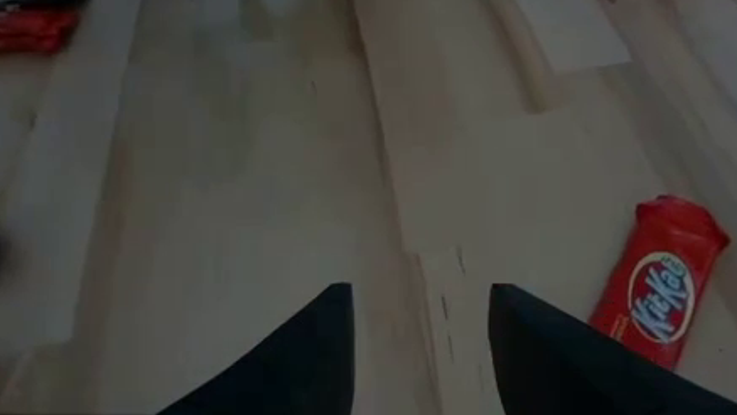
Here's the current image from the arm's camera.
I'd like the distance from the camera to pixel (x=710, y=334).
A: 19.2 cm
B: 8.8 cm
A
I'd like the distance from the camera to pixel (x=597, y=14).
A: 19.8 cm
B: 30.6 cm
B
I'd like the distance from the camera to pixel (x=182, y=221).
A: 93.8 cm
B: 24.8 cm
C: 38.6 cm
D: 60.1 cm
B
I'd like the distance from the camera to pixel (x=552, y=323).
A: 8.5 cm
B: 5.5 cm
C: 2.3 cm
D: 3.5 cm
A
